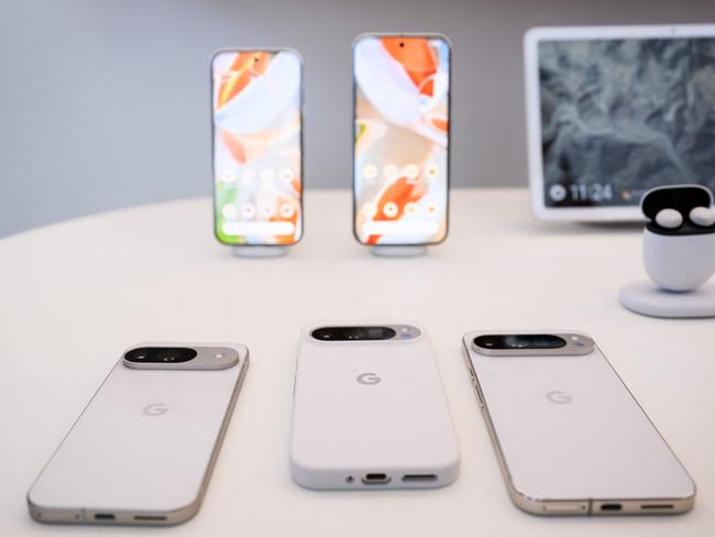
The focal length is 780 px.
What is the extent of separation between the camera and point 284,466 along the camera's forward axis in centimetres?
40

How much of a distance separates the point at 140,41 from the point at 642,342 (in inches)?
37.9

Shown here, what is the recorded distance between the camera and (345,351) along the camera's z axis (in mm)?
511

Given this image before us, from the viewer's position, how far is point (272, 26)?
122cm

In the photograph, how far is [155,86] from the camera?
1267 mm

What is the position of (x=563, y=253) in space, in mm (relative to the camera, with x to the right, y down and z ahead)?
(211, -15, 800)

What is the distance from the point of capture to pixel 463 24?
1214 mm

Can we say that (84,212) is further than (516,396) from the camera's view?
Yes

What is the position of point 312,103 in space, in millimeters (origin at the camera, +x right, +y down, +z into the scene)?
(-72, -264, 1257)

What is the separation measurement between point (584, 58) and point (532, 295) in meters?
0.34

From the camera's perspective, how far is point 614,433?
41 centimetres

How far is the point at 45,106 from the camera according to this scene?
1.29 m

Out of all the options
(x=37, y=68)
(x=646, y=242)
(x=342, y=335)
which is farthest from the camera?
(x=37, y=68)

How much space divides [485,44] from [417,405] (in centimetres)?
91

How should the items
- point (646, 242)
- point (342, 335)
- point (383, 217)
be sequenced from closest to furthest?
point (342, 335), point (646, 242), point (383, 217)

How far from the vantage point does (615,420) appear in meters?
0.42

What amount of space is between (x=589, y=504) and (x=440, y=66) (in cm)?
52

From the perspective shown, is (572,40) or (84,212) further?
(84,212)

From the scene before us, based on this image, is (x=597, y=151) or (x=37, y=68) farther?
(x=37, y=68)

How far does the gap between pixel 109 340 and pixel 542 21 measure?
0.90m

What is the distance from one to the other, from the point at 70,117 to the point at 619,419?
1116 mm

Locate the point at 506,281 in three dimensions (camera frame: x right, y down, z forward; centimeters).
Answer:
(14, 1, 71)

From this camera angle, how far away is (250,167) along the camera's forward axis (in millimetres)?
790
